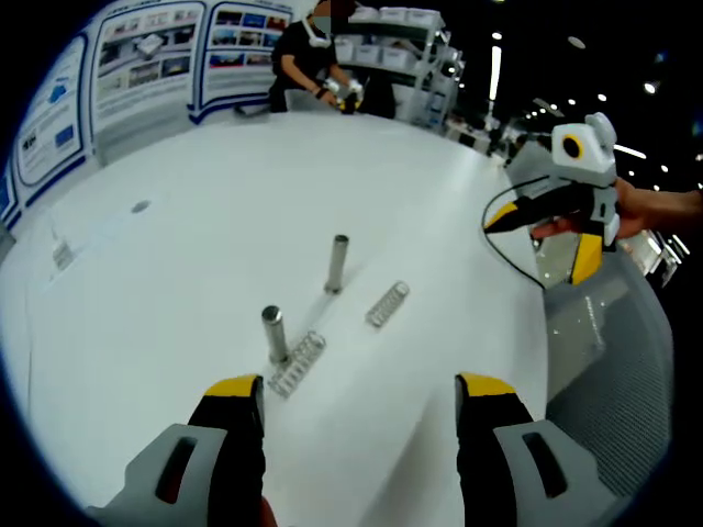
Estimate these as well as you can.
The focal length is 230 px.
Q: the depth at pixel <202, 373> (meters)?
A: 0.129 meters
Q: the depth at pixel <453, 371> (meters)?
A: 0.169 meters
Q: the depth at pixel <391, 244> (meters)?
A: 0.278 meters
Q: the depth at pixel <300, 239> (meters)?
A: 0.253 meters
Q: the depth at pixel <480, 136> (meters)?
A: 4.265 meters
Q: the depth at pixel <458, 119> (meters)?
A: 4.280 meters
